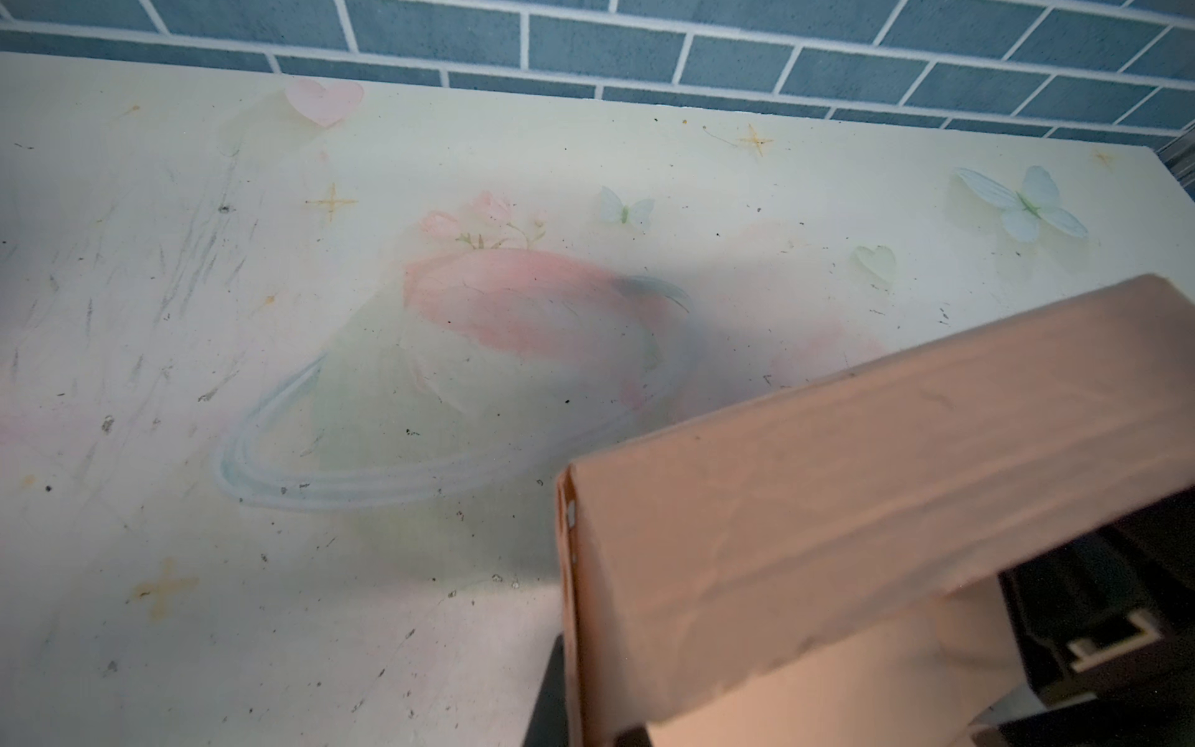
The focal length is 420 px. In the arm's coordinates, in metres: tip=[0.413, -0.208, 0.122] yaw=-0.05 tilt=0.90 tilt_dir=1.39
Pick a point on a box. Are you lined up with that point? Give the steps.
Box: at (977, 426)
Where the gripper would land if lowered vertically: (538, 631)
Error right in the image ≈ 0.075 m
Error up in the image ≈ 0.039 m
Image right, in the arm's axes = (cos(yaw), sin(yaw)) = (cos(-0.05), sin(-0.05)) = (0.999, -0.050)
Image up, in the arm's axes = (-sin(yaw), cos(yaw)) = (0.050, 0.999)
Move = error right * image right + error up * image up = 0.075 * (0.999, -0.050) + 0.039 * (0.050, 0.999) = (0.077, 0.035) m
Goal = tip + move = (0.413, -0.208) + (0.077, 0.035) = (0.490, -0.173) m
Length of the move = sqrt(0.077^2 + 0.035^2) = 0.085 m
Lined up (within 0.02 m)? 0.085 >= 0.02, so no
